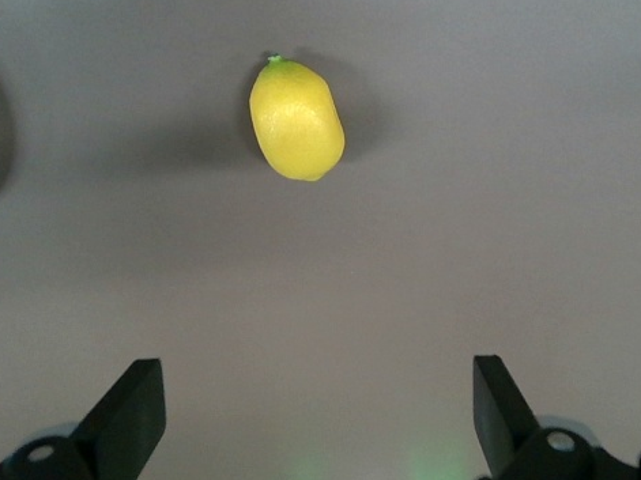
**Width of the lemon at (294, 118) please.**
approximately 56 mm

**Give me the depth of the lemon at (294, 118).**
approximately 347 mm

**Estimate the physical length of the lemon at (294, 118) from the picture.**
approximately 91 mm

